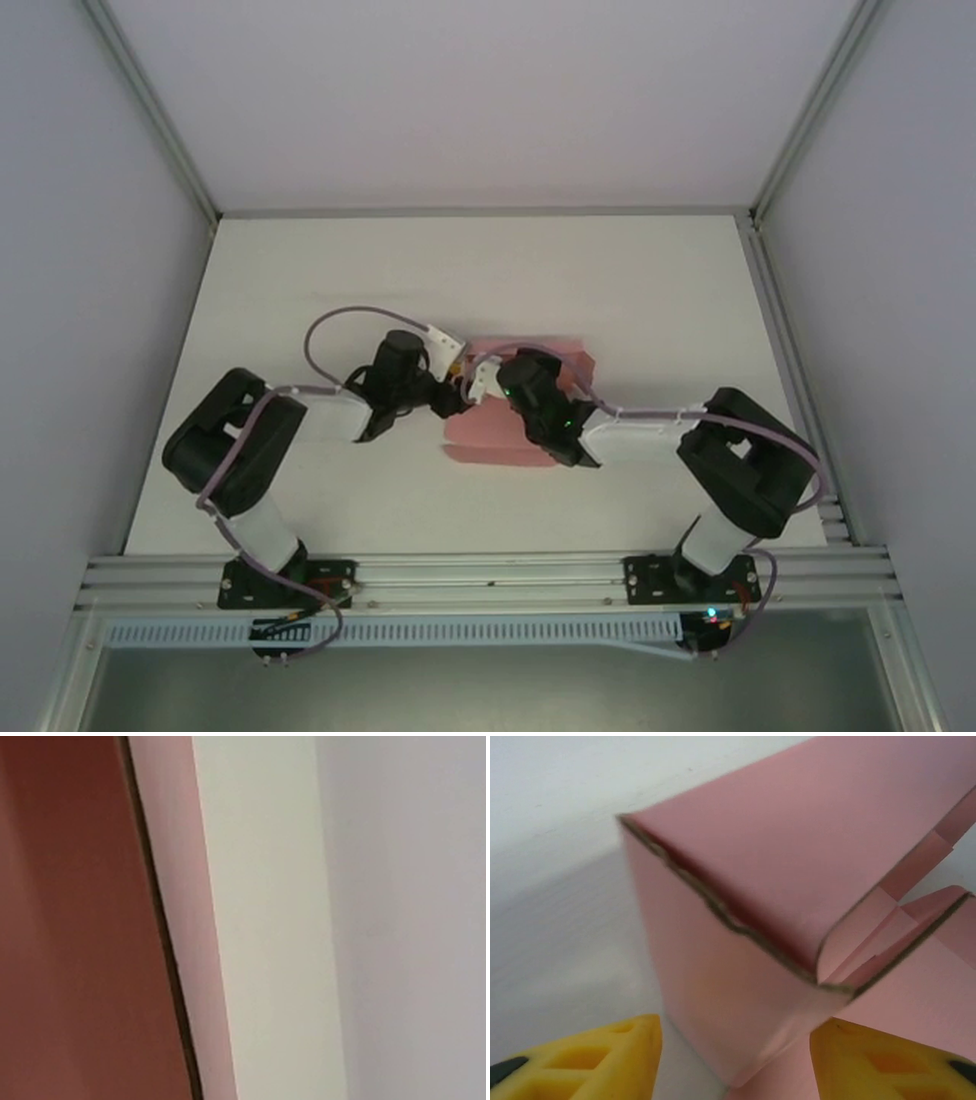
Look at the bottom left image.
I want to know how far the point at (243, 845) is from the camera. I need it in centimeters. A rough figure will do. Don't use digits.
thirty-four centimetres
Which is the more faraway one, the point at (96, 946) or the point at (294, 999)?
the point at (294, 999)
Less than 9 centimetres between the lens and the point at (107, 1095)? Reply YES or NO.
NO
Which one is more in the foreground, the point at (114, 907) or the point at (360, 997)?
the point at (114, 907)
